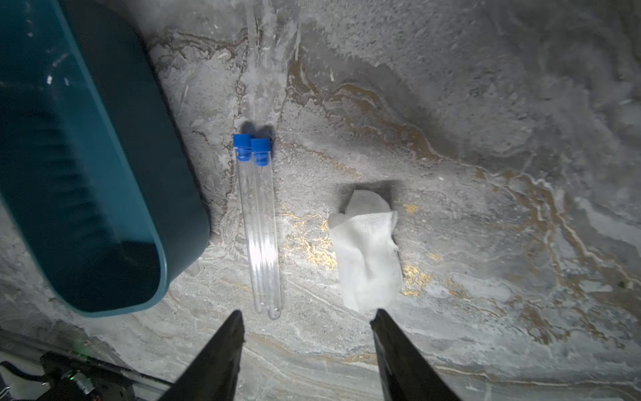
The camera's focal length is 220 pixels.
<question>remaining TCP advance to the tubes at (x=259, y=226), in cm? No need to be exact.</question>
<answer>Around 11 centimetres.</answer>
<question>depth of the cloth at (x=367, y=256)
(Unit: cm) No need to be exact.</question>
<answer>Around 16 centimetres.</answer>
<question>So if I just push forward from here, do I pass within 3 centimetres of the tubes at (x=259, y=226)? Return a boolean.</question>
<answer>False</answer>
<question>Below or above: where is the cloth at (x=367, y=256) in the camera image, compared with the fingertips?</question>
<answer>Above.</answer>
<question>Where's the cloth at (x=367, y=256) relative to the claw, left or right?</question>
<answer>Right.</answer>
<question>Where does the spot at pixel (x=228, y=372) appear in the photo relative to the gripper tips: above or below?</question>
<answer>Below.</answer>
